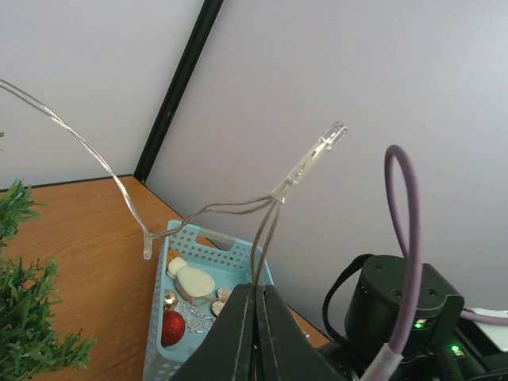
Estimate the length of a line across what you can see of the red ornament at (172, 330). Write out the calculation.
Real span: about 4.6 cm
Opposite edges: (172, 344), (174, 311)
Apparent span = sqrt((174 - 172)^2 + (344 - 311)^2) = 33 px
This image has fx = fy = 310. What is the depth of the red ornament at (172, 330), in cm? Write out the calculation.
Depth = focal length * real span / apparent span = 310 * 4.6 / 33 = 43.2 cm
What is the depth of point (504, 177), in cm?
54.2
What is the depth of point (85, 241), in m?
0.567
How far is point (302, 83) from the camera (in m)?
0.683
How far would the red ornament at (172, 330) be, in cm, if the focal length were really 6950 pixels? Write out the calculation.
Depth = focal length * real span / apparent span = 6950 * 4.6 / 33 = 968.8 cm
